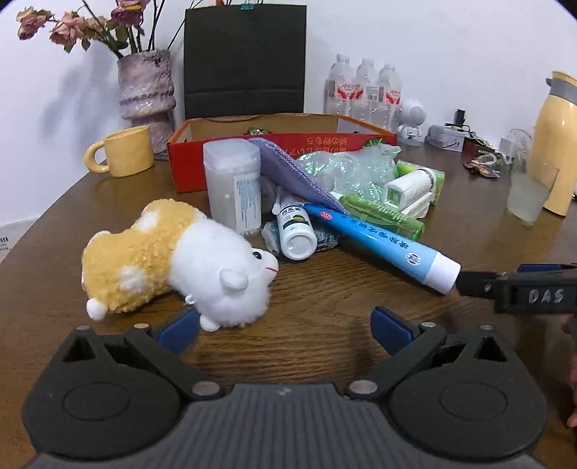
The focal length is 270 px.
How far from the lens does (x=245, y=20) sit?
39.5cm

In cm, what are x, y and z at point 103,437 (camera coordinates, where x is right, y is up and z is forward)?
(-3.7, -3.9, 3.4)

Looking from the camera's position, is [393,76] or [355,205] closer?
[355,205]

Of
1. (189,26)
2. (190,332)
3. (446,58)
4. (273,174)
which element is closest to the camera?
(190,332)

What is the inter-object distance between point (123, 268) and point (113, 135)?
42.6cm

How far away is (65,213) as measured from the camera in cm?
30.4

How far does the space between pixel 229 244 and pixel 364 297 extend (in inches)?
4.07

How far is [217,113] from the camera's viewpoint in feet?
1.63

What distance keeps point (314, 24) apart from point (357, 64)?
156mm

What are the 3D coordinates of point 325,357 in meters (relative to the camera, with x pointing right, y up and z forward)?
(0.023, -0.067, 0.149)

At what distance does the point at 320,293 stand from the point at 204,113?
18.42 inches

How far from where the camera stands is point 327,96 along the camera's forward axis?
61.2cm

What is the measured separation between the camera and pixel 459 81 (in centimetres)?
61.4

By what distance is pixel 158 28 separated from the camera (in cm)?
43.3

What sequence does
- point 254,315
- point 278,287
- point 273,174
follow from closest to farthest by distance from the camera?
point 254,315
point 278,287
point 273,174

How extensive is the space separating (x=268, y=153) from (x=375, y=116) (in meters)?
0.56

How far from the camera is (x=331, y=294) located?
19.2cm

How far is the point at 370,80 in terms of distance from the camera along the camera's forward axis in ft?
1.92

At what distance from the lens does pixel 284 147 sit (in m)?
0.33

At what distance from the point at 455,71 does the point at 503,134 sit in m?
0.37

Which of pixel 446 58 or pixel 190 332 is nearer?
pixel 190 332

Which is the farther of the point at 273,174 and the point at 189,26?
the point at 189,26

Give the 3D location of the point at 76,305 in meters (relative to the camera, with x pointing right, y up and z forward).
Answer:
(-0.173, -0.050, 0.168)
